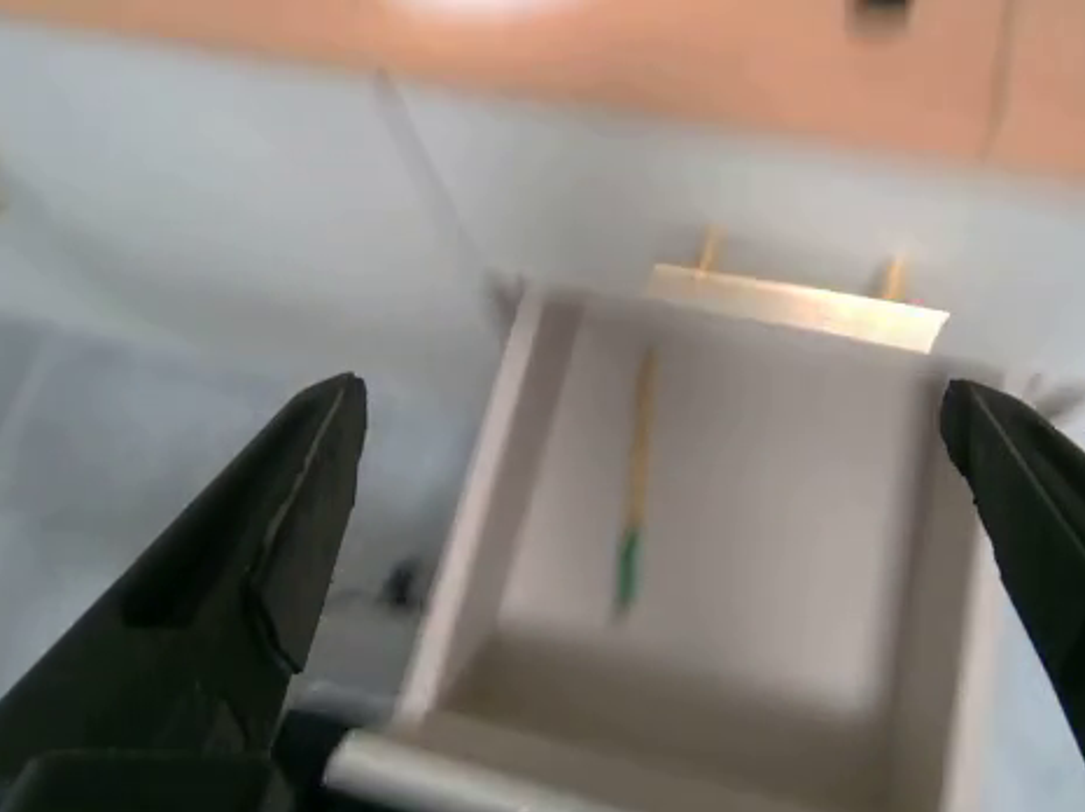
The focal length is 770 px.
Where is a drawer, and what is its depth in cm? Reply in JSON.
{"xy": [754, 701], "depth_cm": 59.2}
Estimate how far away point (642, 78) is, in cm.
26.3
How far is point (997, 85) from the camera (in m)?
0.249
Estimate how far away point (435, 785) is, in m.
0.436
